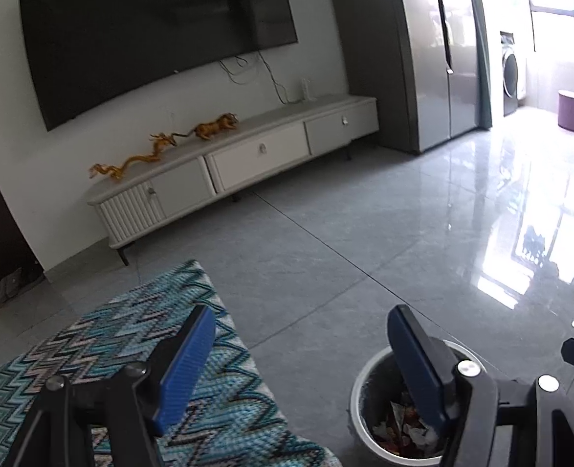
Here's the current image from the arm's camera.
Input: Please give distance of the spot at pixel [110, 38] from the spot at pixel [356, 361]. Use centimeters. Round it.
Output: 175 centimeters.
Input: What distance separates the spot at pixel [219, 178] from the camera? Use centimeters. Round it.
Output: 151 centimeters.
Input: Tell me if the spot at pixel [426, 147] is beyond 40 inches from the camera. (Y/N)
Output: Y.
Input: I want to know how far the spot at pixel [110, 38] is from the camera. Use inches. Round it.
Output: 43 inches.
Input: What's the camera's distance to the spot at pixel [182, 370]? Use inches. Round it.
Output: 3 inches.
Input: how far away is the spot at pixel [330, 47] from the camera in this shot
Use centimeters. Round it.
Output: 176 centimeters.
